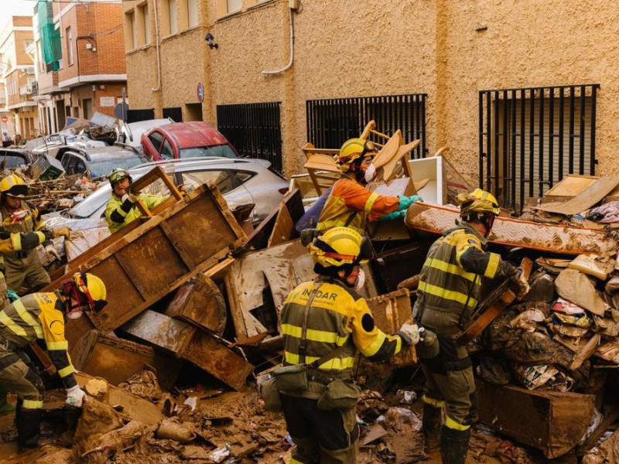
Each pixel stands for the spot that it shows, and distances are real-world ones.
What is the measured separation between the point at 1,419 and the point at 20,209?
2282 mm

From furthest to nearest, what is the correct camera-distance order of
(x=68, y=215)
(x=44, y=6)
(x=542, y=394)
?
(x=44, y=6) → (x=68, y=215) → (x=542, y=394)

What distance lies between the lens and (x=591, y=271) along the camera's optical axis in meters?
5.27

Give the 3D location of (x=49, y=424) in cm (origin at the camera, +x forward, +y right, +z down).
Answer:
(560, -213, 158)

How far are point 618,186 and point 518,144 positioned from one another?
8.93 ft

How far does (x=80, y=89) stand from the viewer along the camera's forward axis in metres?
38.1

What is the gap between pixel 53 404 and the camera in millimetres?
5527

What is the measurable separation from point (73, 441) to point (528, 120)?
653 cm

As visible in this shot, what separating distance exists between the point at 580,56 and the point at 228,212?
13.9 feet

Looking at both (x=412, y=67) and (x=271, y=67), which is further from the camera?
(x=271, y=67)

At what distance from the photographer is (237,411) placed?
19.0 ft

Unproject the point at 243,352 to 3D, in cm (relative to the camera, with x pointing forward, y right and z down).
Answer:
(630, -61, 111)

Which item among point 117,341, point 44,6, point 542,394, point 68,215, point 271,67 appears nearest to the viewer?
point 542,394

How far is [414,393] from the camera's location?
19.5ft

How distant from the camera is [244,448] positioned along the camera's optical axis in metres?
5.23

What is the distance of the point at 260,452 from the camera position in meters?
5.21

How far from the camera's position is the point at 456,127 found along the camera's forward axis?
9.48m

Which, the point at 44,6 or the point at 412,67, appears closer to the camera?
the point at 412,67

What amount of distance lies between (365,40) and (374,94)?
3.03ft

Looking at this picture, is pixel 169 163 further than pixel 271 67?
No

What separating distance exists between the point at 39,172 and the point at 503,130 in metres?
9.50

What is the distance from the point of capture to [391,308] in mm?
5598

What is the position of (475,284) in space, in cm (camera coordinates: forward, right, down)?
(467, 113, 36)
